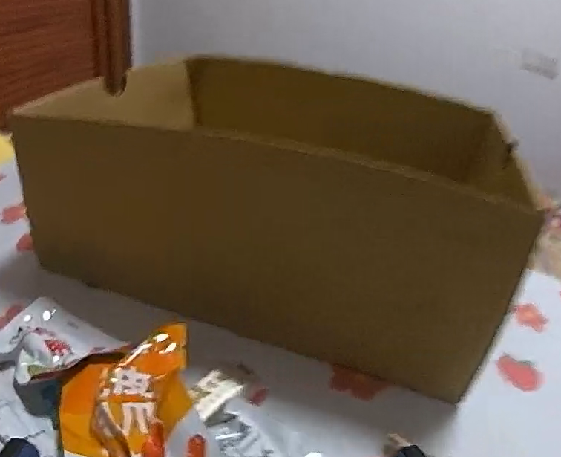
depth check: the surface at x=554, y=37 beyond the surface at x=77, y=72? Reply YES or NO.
YES
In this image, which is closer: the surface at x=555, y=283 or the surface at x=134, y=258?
the surface at x=134, y=258
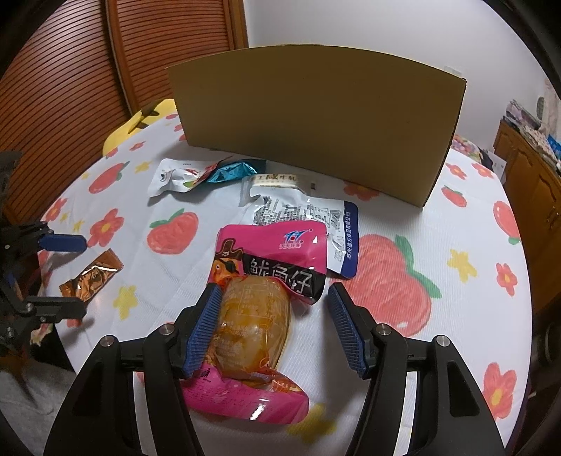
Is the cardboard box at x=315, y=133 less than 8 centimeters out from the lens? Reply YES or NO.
NO
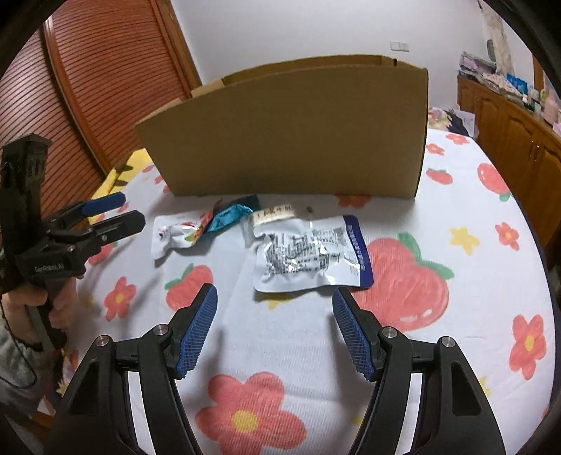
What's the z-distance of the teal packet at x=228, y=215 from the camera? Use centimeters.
20.4 centimeters
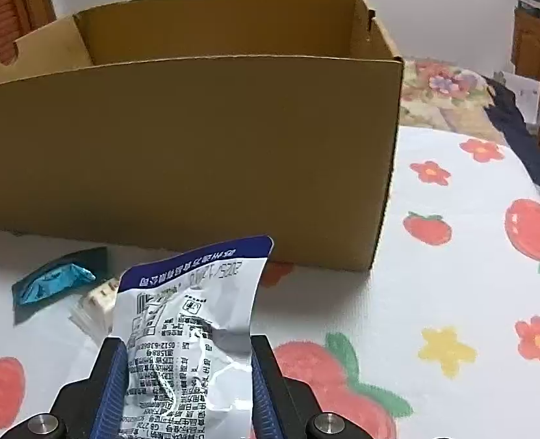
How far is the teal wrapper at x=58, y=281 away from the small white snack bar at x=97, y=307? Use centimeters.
3.8 centimeters
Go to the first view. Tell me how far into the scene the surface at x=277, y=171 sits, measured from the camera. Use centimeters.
20.8 centimeters
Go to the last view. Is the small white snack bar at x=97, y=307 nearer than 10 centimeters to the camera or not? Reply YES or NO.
NO
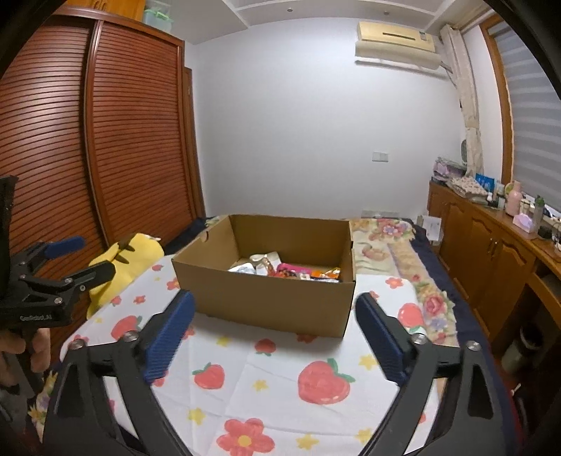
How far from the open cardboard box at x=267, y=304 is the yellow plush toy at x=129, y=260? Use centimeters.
68.0 centimeters
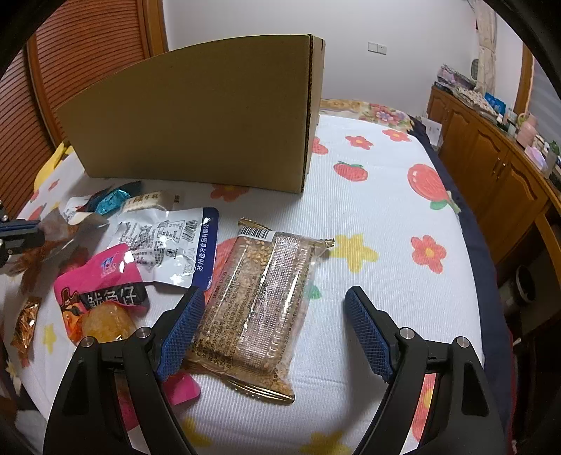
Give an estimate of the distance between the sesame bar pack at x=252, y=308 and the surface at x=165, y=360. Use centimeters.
4.8 centimeters
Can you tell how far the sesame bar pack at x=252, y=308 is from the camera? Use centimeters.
9.7 centimeters
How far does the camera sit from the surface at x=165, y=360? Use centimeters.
6.0 centimeters
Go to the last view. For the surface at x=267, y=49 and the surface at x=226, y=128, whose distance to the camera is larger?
the surface at x=226, y=128
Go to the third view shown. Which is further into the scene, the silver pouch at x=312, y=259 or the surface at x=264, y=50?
the surface at x=264, y=50
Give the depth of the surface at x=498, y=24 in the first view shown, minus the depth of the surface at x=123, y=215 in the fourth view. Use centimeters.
148.1 centimeters
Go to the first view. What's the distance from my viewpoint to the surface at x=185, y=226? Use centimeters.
24.2 centimeters
